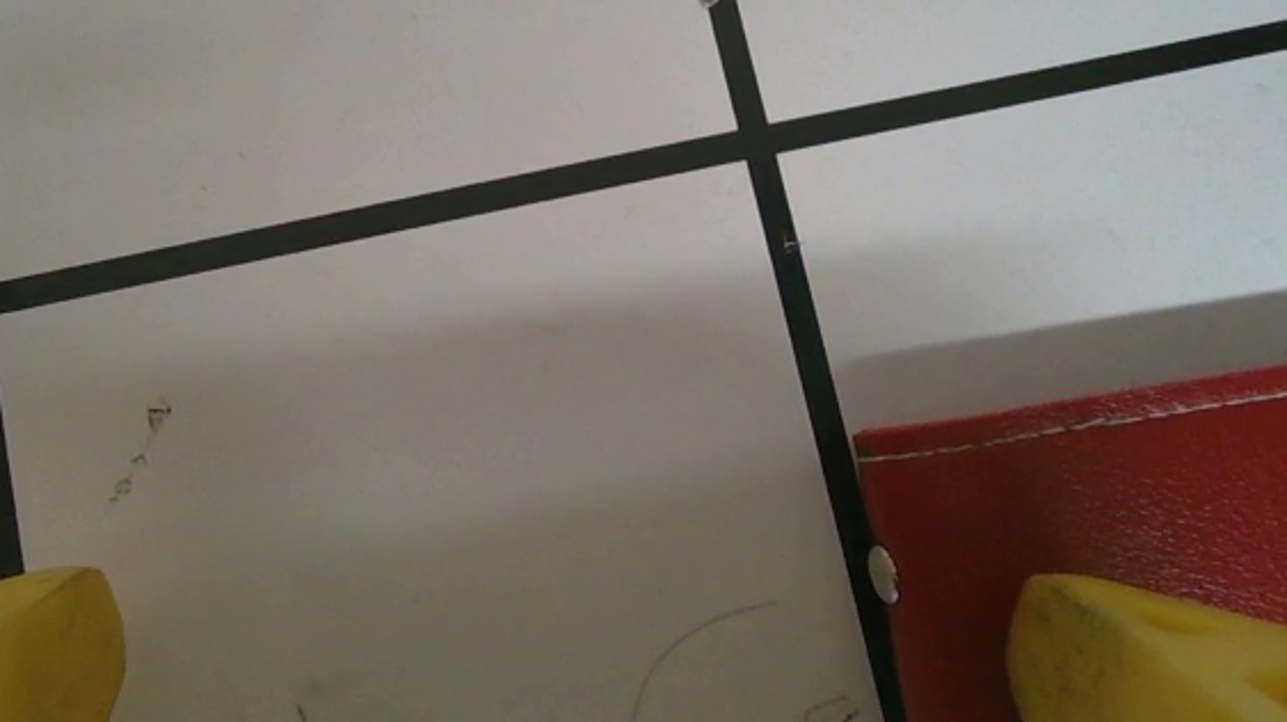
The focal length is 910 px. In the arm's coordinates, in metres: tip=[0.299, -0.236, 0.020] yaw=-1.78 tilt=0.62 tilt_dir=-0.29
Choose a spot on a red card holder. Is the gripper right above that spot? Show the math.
Red card holder: at (1105, 490)
Where the gripper would land: (556, 593)
Error right in the image ≈ 0.060 m
Error up in the image ≈ 0.013 m
Image right, in the arm's axes = (cos(yaw), sin(yaw)) = (cos(-1.78), sin(-1.78)) = (-0.208, -0.978)
Image up, in the arm's axes = (-sin(yaw), cos(yaw)) = (0.978, -0.208)
Move = error right × image right + error up × image up = 0.060 × (-0.208, -0.978) + 0.013 × (0.978, -0.208) = (0.000, -0.061) m
Goal = tip + move = (0.299, -0.236) + (0.000, -0.061) = (0.299, -0.297) m
Distance to move = √(0.000² + (-0.061)²) = 0.061 m
Lined up (within 0.02 m)? 0.061 ≥ 0.02, so no
